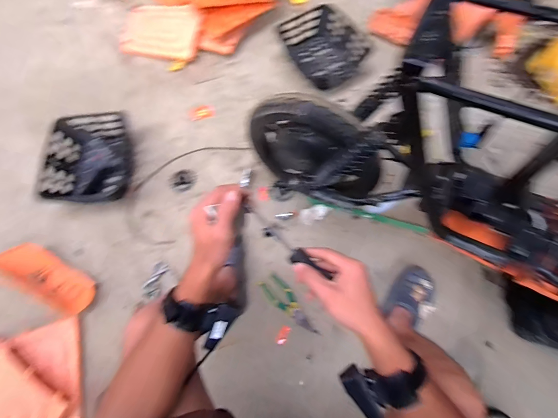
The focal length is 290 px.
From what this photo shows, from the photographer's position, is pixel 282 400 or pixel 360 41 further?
pixel 360 41

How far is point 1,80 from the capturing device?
113.0 cm

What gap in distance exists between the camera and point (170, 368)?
36.6cm

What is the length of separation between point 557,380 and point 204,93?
145.2 centimetres

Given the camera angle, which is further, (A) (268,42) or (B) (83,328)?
(A) (268,42)

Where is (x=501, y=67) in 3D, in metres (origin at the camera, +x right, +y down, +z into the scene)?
(0.880, -0.558, 1.125)

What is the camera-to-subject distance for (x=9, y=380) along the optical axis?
30.05 inches

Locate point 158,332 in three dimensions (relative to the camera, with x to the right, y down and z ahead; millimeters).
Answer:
(-157, 162, 372)

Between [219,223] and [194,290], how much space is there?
0.100 metres

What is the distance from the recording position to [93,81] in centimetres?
122.4

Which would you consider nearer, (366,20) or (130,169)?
(130,169)

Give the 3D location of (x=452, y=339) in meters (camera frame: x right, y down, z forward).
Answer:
(0.504, 0.380, 0.831)

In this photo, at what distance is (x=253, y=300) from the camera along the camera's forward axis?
84.6 centimetres

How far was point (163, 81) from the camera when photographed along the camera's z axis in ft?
3.804

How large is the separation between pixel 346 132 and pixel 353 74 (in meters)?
0.628

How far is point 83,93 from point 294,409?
1.428 m

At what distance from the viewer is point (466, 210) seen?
60.4 cm

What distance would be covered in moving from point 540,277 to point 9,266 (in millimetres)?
1432

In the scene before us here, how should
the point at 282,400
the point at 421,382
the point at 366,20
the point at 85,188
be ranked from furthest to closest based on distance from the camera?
the point at 366,20 > the point at 85,188 > the point at 282,400 > the point at 421,382

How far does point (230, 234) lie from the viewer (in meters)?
0.365

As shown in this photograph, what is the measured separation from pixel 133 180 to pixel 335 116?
0.760 meters

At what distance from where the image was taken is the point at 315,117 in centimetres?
62.7

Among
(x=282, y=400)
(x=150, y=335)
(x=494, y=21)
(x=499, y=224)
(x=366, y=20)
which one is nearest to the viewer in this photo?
(x=150, y=335)
